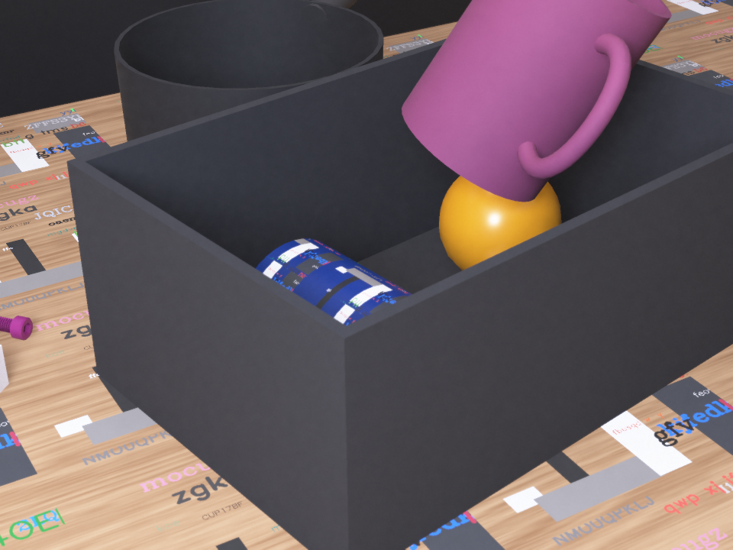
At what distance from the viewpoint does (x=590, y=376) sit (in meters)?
0.573

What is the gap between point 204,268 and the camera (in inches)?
20.12

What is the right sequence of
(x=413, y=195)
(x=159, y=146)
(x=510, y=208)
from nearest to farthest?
(x=159, y=146)
(x=510, y=208)
(x=413, y=195)

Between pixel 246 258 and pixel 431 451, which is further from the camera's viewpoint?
pixel 246 258

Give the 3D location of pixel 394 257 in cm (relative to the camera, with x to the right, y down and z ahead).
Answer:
(1.6, -1.0, 73.4)

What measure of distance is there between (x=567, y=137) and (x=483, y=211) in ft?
0.229

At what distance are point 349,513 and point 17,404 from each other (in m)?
0.211

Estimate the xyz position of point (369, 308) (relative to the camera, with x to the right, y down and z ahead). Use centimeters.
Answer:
(0.2, 1.5, 56.4)

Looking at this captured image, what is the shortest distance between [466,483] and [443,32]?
618mm

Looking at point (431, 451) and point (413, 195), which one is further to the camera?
point (413, 195)

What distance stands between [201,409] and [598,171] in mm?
295

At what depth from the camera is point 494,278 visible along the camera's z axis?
19.46 inches

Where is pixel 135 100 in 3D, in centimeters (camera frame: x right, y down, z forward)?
(-14.0, -10.6, 75.5)

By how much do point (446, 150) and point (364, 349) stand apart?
18.7 centimetres

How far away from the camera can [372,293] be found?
1.878 ft

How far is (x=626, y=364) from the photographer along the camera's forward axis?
23.26 inches

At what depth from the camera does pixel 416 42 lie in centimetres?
105.7

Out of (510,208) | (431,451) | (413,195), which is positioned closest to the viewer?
(431,451)

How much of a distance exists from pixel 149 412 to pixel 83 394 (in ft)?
0.135

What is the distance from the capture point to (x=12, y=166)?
85.3 centimetres

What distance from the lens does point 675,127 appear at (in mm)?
674

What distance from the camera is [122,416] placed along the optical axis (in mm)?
608
